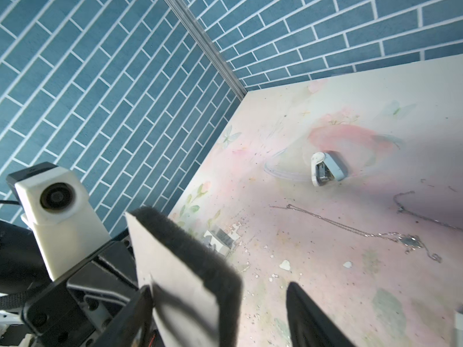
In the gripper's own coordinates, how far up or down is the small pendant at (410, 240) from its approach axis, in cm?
10 down
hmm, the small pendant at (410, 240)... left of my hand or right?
right
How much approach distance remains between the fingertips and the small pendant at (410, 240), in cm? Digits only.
14
